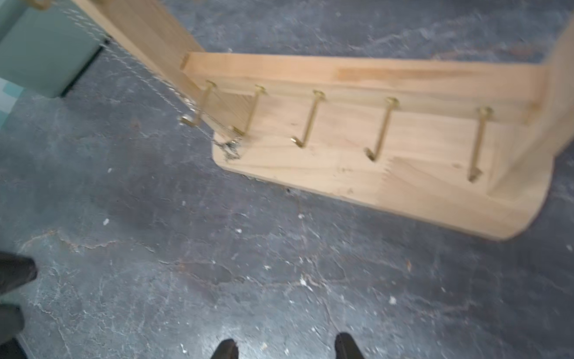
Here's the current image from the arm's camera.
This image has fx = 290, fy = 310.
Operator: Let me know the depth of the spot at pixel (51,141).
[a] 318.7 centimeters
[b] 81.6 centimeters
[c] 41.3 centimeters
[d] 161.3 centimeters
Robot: c
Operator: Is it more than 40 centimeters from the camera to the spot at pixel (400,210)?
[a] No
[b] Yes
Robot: a
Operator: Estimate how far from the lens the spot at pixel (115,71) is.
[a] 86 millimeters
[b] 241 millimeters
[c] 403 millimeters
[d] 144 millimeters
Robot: c
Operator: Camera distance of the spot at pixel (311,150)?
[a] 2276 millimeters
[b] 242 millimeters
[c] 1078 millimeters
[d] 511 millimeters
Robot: b
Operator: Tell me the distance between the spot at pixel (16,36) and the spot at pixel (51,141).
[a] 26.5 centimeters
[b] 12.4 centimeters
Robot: b
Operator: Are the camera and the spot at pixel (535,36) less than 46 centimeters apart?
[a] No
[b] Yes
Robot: b
